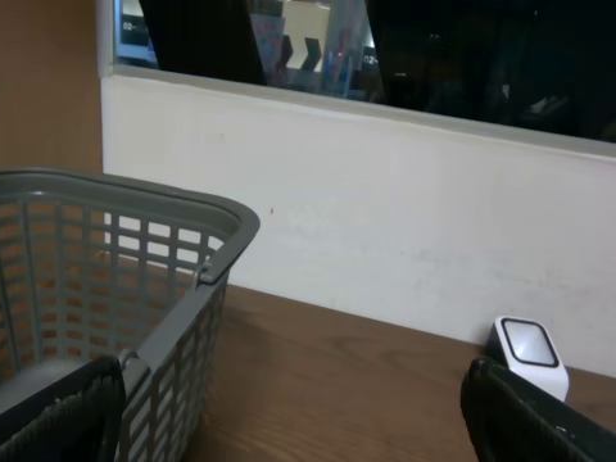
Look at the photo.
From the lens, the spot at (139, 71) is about 76 cm away.
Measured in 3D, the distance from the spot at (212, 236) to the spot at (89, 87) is 47 cm.
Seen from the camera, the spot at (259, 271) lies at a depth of 81 cm.
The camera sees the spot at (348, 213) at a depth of 74 cm.
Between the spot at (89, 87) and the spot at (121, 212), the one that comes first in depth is the spot at (121, 212).
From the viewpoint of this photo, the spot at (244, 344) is 66 cm away.
